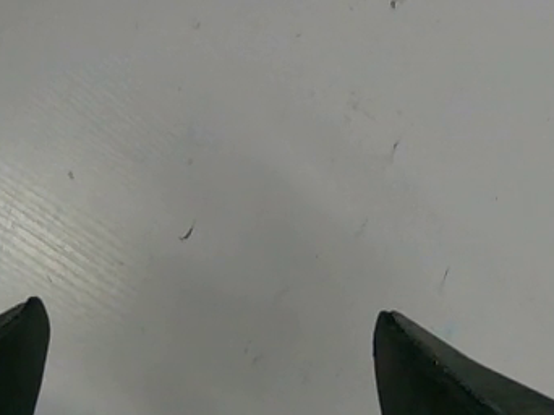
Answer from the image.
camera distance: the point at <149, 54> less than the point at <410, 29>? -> yes
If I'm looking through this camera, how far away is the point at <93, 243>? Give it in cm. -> 32.5
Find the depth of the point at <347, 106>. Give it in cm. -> 39.4
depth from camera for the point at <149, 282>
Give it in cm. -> 33.2
